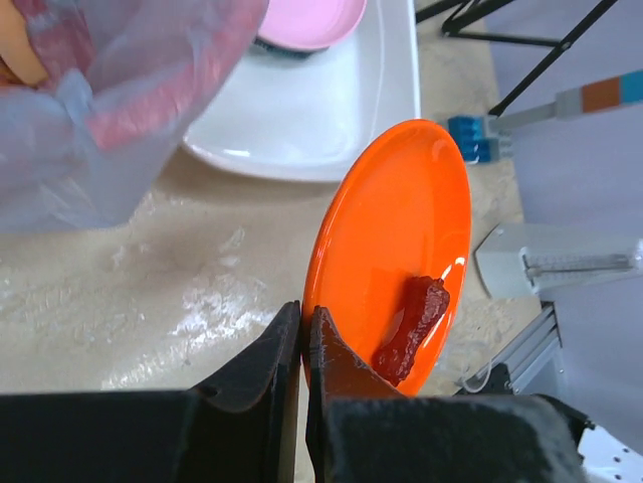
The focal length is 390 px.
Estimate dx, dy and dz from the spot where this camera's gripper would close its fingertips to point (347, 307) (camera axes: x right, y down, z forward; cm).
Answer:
(1.7, 0.4, 3.2)

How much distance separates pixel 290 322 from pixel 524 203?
720 mm

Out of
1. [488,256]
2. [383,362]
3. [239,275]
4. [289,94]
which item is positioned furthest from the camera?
[488,256]

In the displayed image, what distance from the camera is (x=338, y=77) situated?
461 mm

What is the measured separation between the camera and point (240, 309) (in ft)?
1.269

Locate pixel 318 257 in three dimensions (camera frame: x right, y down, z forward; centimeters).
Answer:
(-0.3, 0.4, 13.5)

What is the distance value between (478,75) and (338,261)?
601 millimetres

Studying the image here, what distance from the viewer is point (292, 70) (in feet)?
1.397

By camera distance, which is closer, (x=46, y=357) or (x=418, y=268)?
(x=418, y=268)

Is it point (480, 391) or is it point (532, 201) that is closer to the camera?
point (480, 391)

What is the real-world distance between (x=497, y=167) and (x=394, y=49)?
321 mm

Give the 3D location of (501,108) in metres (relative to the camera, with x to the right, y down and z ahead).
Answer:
(0.281, -0.221, 0.629)

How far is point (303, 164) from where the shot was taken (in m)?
0.430

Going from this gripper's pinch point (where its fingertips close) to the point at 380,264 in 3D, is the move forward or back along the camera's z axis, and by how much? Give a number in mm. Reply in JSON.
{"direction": "forward", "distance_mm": 47}

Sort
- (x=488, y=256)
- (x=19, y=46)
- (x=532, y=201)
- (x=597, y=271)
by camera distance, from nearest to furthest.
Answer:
(x=19, y=46) → (x=597, y=271) → (x=488, y=256) → (x=532, y=201)

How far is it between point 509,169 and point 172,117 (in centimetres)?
67.1

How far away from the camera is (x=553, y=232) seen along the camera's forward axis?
0.579 m

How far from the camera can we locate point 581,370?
0.752 m

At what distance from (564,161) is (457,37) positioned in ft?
0.906

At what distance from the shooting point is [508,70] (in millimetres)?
659

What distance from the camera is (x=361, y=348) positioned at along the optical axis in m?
0.195

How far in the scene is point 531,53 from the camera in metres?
0.628

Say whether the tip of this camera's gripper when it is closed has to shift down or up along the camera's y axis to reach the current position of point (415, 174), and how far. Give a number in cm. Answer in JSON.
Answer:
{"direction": "up", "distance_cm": 6.0}

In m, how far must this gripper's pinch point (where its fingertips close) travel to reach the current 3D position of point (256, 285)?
0.257

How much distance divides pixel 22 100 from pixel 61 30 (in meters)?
0.247

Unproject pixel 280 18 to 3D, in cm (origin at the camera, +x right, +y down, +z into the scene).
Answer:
(-4.9, -23.4, 40.3)

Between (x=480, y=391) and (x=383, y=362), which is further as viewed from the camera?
(x=480, y=391)
